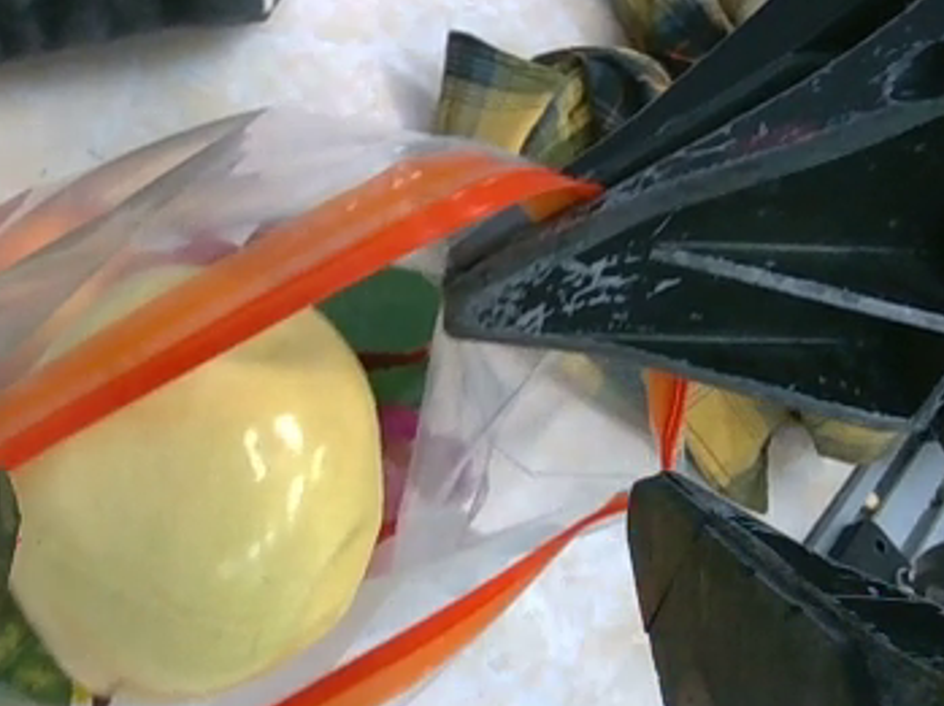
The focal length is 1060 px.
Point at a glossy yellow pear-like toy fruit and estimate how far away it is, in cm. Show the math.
Pixel: (198, 531)
Edges: (37, 626), (378, 438)
Size in the image = √((378 - 37)² + (626 - 438)²) = 389 px
Real size ≈ 7.3 cm
Distance from the camera = focal length · real size / size in the image = 1060 · 7.3 / 389 = 19.9 cm
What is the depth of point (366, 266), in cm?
15.5
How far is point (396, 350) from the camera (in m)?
0.208
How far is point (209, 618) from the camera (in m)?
0.186
